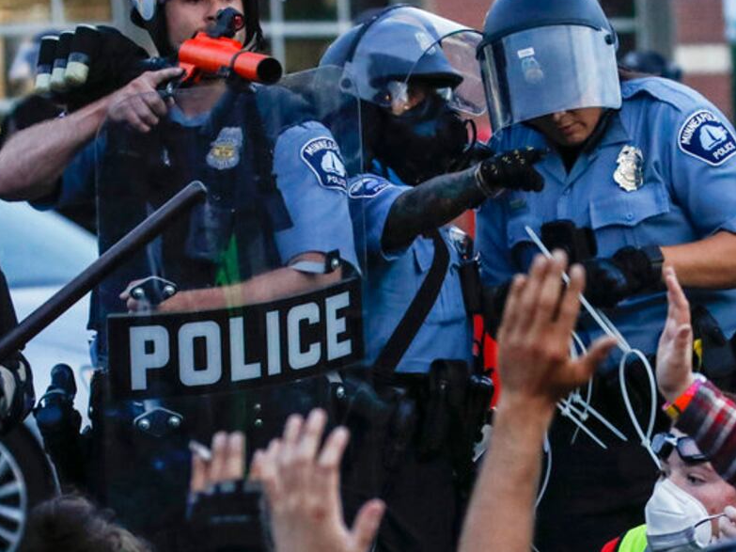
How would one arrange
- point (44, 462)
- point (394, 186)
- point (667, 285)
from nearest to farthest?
point (667, 285)
point (394, 186)
point (44, 462)

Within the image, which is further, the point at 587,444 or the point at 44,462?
the point at 44,462

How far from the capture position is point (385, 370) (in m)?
4.56

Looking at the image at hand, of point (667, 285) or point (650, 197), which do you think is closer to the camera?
point (667, 285)

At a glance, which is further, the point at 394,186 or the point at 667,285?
the point at 394,186

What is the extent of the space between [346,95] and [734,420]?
1.36 metres

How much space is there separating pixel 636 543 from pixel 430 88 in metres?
1.23

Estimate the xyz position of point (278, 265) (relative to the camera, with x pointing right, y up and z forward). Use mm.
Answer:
(-174, 20, 4299)

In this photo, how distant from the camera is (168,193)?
430 centimetres

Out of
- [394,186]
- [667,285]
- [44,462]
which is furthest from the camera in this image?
[44,462]

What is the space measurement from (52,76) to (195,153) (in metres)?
0.38

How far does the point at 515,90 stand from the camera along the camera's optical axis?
15.7 ft

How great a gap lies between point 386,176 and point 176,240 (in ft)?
2.55

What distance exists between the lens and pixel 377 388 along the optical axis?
178 inches

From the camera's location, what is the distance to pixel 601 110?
15.7 feet

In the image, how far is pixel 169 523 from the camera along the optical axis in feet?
14.0

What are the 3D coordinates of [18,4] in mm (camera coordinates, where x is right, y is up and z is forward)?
(-3410, 2648, 21647)

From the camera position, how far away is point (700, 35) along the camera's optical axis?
2492cm

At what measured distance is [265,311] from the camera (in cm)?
425

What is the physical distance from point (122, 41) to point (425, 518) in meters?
1.15

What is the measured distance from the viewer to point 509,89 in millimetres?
4802

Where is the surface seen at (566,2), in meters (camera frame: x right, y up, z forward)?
(0.43, 0.60, 4.84)

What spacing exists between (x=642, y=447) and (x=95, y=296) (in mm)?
1220
